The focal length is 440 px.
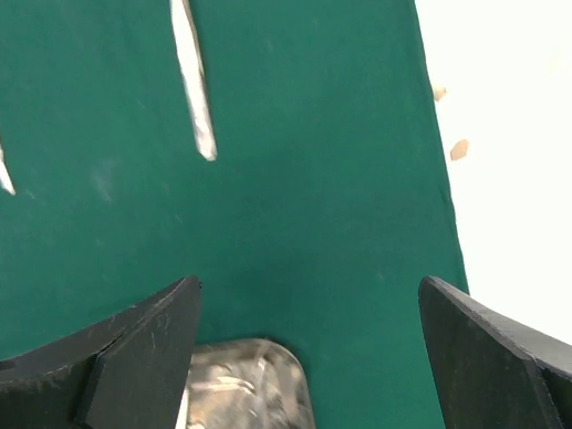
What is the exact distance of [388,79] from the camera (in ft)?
0.910

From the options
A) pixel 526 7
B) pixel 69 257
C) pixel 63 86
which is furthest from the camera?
pixel 69 257

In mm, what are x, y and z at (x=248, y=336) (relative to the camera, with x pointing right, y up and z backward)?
(-27, -89, -316)

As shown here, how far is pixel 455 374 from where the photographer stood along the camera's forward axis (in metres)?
0.108

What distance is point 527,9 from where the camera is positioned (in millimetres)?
266

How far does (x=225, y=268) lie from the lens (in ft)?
1.009

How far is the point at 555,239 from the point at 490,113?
0.329 ft

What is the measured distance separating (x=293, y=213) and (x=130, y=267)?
122 mm

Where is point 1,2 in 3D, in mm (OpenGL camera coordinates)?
(-177, 132, -287)

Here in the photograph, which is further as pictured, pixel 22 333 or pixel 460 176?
pixel 22 333

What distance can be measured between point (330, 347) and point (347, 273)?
0.191 ft

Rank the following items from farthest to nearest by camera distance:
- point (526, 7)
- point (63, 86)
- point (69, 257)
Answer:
1. point (69, 257)
2. point (63, 86)
3. point (526, 7)

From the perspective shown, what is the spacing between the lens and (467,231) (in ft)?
0.962

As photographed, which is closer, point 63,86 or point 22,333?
point 63,86

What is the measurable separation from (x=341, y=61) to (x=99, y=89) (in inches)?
6.19

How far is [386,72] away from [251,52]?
0.086 m

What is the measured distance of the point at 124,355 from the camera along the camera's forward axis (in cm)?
9.0

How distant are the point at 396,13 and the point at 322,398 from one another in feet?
0.890

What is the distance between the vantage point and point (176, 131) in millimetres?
293

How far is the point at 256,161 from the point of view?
0.961 ft

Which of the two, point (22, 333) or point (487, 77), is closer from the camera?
point (487, 77)

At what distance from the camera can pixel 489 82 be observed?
27.5 cm

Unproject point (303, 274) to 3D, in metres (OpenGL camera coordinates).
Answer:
(0.013, -0.042, -0.304)
